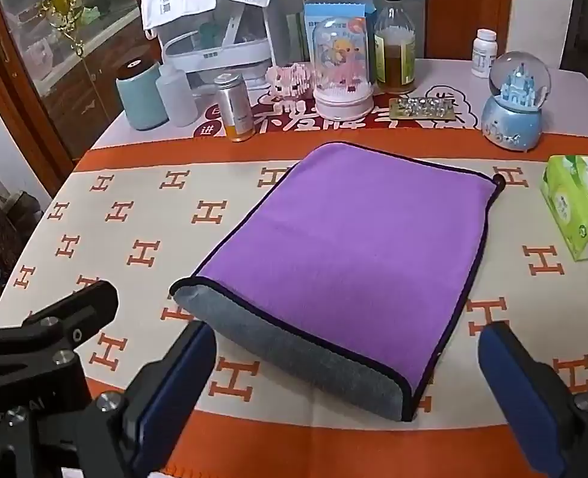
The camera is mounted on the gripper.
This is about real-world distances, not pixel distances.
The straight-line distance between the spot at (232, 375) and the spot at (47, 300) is 33.7 centimeters.
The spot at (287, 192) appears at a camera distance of 50.6 centimeters.
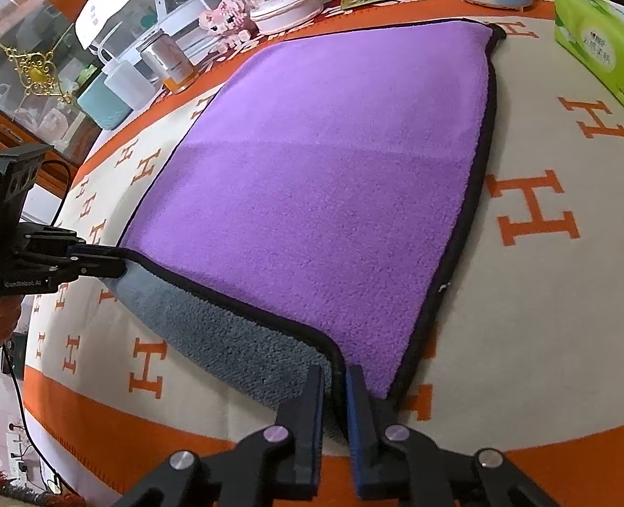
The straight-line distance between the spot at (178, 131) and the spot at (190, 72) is 14.4 centimeters.
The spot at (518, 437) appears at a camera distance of 9.0 centimeters.
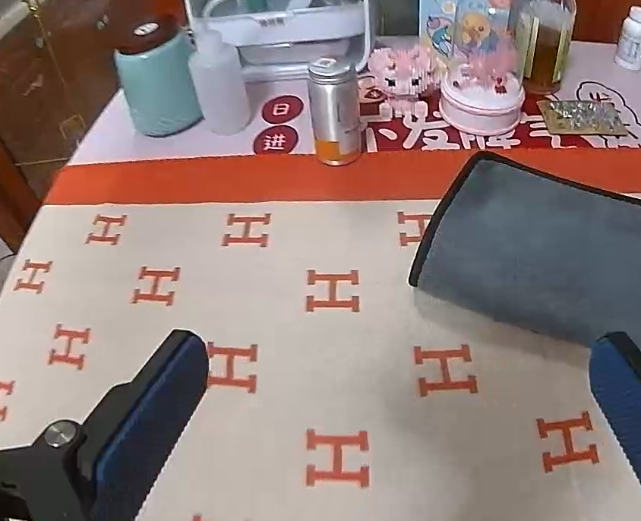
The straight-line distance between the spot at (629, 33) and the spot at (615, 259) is 43.5 centimeters.
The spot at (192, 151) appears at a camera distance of 56.0 centimeters.
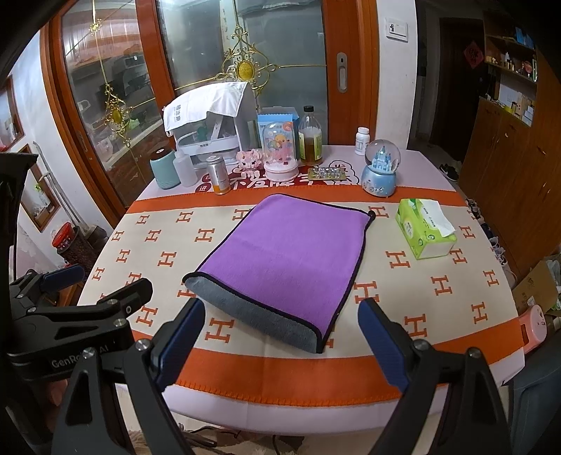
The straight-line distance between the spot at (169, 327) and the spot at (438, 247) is 47.1 centimeters.
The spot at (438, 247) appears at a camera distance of 36.0 centimeters.
